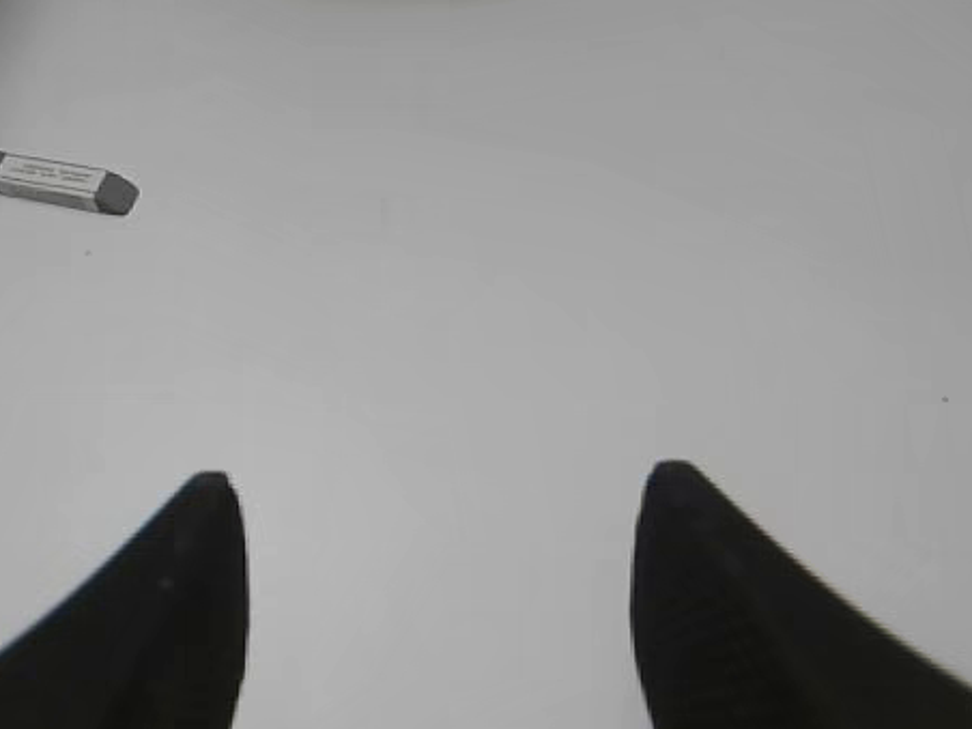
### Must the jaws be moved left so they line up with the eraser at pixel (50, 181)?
Yes.

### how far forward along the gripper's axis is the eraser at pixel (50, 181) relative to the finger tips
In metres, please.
0.332 meters.

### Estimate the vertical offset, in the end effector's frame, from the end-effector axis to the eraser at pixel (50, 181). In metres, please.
Down: 0.053 meters.

